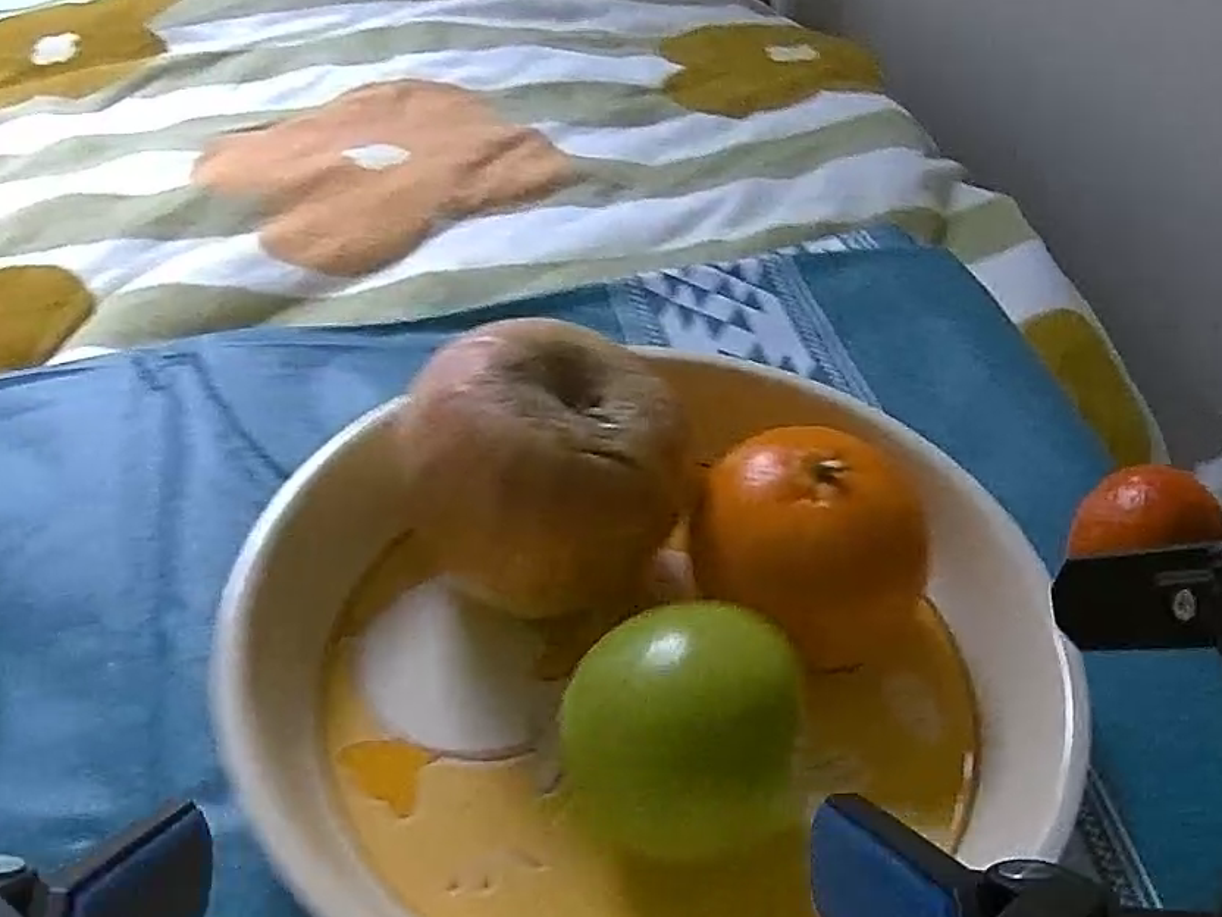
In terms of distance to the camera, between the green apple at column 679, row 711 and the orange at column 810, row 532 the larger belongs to the orange.
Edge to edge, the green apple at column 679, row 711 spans 1.9 inches.
